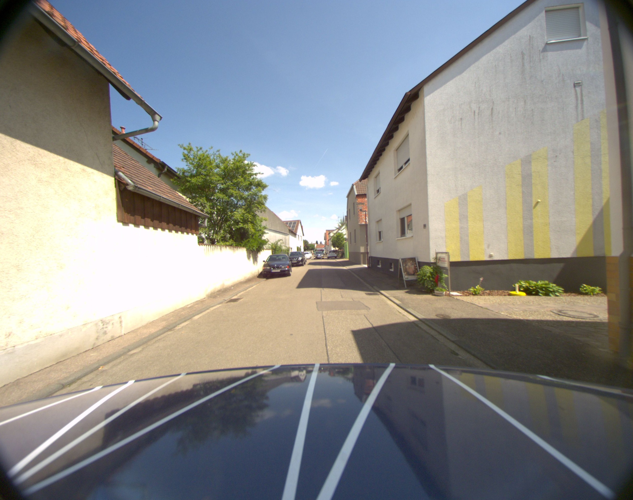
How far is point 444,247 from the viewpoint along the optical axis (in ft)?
24.6

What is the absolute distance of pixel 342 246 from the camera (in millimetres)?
42456

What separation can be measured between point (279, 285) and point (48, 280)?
8356 mm

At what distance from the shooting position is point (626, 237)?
2731 millimetres

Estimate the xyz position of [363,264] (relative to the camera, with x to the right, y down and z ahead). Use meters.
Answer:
(4.26, 1.14, 20.80)

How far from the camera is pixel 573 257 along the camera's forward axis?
6.98m

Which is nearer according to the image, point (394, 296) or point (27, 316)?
point (27, 316)

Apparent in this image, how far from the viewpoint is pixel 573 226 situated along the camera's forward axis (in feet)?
22.9

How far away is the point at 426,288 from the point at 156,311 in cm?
760

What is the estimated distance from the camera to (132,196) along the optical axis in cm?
444

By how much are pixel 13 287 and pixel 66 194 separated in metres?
1.54

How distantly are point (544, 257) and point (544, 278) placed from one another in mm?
694

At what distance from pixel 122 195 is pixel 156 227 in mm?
1412

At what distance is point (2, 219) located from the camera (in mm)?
2825

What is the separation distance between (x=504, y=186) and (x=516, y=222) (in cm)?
123

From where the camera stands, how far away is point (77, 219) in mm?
3702

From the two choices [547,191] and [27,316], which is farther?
[547,191]

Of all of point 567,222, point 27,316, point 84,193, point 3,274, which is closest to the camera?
point 3,274

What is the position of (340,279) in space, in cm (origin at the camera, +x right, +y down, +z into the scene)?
(133, 155, 1286)

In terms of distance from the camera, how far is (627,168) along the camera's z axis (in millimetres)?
2697

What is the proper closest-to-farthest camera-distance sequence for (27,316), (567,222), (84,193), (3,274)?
(3,274) → (27,316) → (84,193) → (567,222)

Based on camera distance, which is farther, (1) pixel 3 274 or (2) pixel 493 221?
(2) pixel 493 221

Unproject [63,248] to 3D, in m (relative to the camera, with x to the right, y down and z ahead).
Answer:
(-3.98, -0.06, 3.49)
